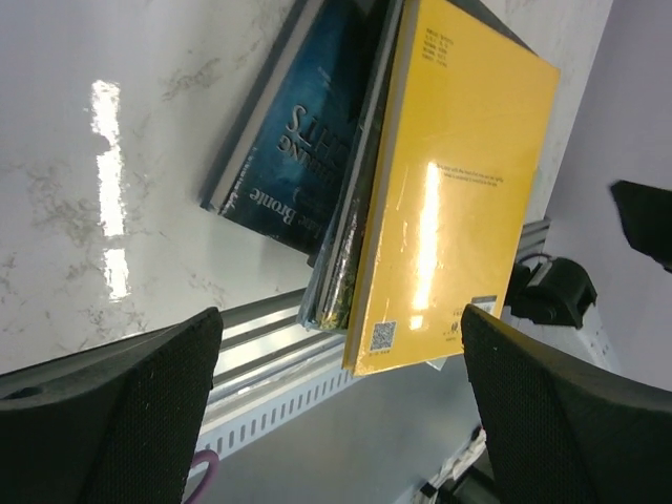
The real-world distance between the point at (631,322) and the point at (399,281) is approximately 717 mm.
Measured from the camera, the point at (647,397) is 63 mm away.
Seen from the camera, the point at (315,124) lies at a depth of 265 mm.
